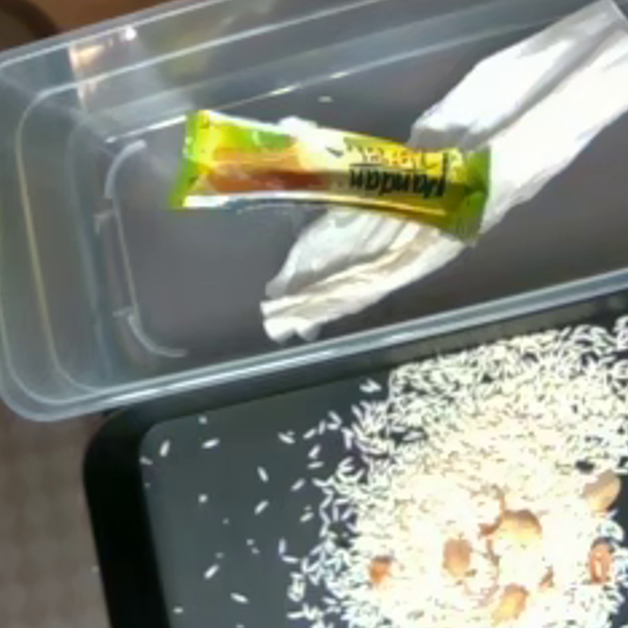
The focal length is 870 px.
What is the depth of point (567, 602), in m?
0.35
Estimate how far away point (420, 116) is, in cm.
38.2
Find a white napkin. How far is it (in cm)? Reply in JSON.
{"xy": [546, 100], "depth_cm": 35.9}
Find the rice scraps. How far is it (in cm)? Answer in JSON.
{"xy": [513, 503], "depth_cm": 35.9}
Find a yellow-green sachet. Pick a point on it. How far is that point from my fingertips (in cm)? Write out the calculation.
Where the fingertips would meet: at (317, 522), depth ≈ 9.5 cm
Yellow-green sachet: at (328, 165), depth ≈ 36.6 cm
Forward = object depth - fingertip depth = 36.6 - 9.5 = 27.1 cm
Right of the fingertips ≈ 0.4 cm
Down from the fingertips ≈ -5.0 cm
Distance = √(forward² + right² + down²) = √(27.1² + 0.4² + (-5.0)²) = 27.6 cm
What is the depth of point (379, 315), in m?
0.37
